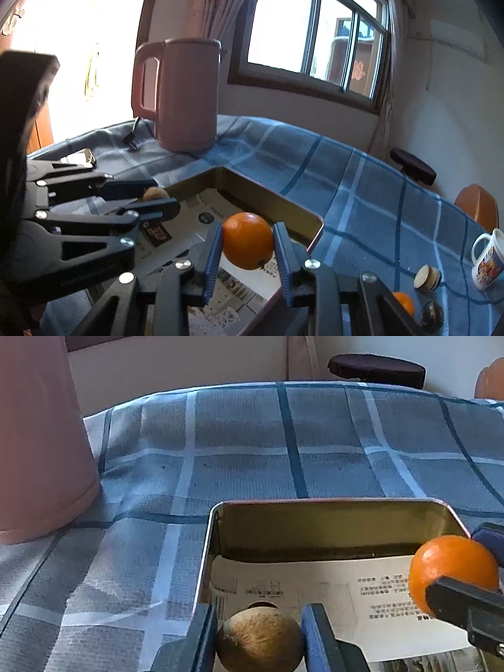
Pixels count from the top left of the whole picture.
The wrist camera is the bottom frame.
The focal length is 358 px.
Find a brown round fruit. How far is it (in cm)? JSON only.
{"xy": [260, 645], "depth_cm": 10.4}
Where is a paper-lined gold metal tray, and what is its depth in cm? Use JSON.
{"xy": [334, 520], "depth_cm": 21.9}
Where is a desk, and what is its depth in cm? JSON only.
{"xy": [310, 447], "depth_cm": 35.3}
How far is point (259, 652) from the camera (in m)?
0.10
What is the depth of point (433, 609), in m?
0.12
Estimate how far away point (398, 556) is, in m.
0.23
